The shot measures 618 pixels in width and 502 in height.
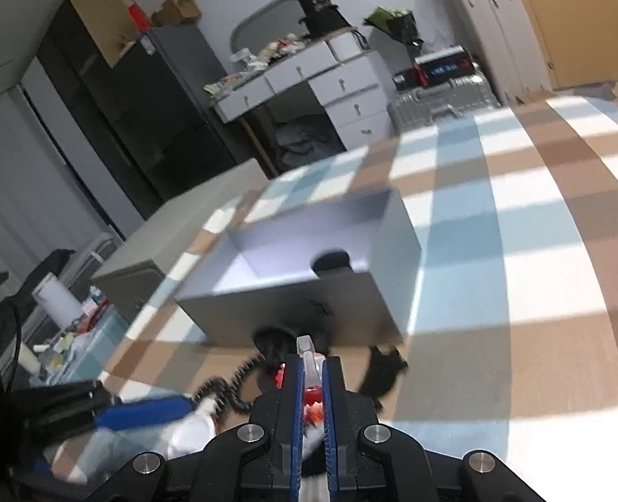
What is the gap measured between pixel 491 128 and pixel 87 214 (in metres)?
3.60

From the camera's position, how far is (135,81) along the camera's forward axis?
1855 mm

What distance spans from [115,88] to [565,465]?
277.3 cm

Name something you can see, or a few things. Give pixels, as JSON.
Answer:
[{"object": "black hair ties", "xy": [233, 385]}, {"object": "small red-and-clear clip", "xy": [308, 355]}]

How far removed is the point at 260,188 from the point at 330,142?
141.0 centimetres

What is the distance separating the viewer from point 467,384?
0.15 m

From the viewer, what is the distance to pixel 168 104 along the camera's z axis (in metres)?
1.91

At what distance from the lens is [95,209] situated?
9.538 ft

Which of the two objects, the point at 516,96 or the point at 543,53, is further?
the point at 543,53

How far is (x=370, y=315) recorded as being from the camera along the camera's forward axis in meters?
0.19

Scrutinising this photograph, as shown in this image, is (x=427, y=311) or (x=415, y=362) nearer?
(x=415, y=362)

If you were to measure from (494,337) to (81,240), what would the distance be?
363.6 centimetres

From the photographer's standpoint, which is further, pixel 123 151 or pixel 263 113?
pixel 123 151

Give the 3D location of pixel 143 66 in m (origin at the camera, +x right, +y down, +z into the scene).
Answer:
(-1.060, -1.207, 1.761)

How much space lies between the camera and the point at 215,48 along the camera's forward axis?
2043mm

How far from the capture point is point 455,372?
0.17m

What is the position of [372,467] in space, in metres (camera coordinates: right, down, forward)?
(0.015, 0.049, 0.065)

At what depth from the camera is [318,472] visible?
15.1 cm
